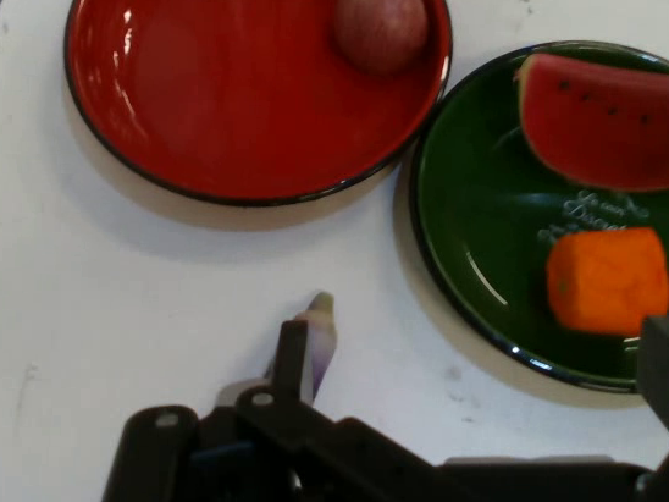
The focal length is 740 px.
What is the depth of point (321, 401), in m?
0.412
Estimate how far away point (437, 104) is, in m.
0.457
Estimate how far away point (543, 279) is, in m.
0.442
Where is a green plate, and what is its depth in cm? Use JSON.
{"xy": [490, 211], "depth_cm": 45.9}
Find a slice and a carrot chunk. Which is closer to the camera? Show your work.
Slice: at (609, 127), depth ≈ 42.9 cm
Carrot chunk: at (607, 276), depth ≈ 38.7 cm
Depths: 38.7 < 42.9
Closer to the camera: carrot chunk
